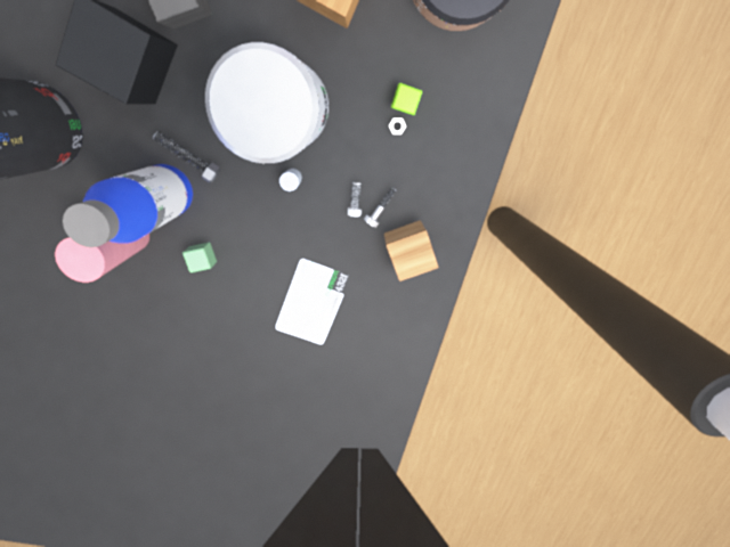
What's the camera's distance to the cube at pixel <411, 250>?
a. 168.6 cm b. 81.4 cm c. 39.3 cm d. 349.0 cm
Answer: c
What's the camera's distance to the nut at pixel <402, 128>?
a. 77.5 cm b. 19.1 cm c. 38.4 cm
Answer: c
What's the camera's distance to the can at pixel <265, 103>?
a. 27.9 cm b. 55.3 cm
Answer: a
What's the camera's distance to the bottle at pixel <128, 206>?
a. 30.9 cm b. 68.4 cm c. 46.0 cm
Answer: a
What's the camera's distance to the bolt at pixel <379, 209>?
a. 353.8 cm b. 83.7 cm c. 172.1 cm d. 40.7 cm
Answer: d
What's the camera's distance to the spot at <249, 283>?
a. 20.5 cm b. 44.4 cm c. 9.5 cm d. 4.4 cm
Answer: b
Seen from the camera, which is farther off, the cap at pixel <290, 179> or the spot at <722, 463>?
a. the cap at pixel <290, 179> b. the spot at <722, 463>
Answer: b
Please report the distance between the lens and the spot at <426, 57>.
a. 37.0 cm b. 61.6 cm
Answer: a
